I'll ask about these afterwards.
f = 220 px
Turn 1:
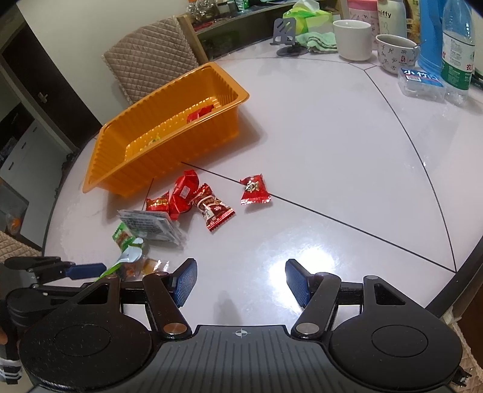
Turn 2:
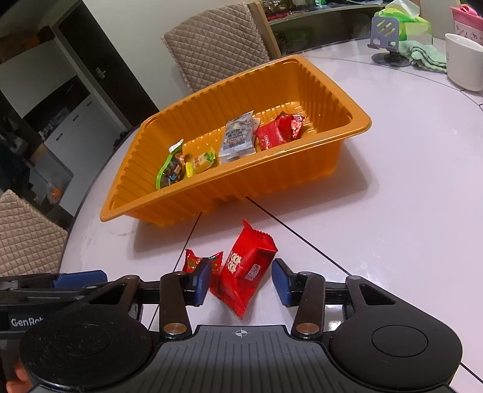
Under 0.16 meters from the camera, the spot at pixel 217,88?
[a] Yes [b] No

b

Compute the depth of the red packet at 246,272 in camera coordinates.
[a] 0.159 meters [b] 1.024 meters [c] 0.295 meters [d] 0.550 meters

a

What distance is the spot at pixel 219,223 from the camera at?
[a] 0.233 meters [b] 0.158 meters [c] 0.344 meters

a

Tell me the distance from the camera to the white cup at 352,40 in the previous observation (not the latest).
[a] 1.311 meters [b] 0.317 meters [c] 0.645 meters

b

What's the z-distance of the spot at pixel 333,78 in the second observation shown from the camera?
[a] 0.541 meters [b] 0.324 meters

b

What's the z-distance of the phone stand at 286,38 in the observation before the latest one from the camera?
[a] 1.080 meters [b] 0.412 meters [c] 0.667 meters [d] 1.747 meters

b

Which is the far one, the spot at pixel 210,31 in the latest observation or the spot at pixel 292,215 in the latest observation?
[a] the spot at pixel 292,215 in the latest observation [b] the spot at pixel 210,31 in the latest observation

b

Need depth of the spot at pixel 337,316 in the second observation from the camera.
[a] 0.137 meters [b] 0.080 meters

a

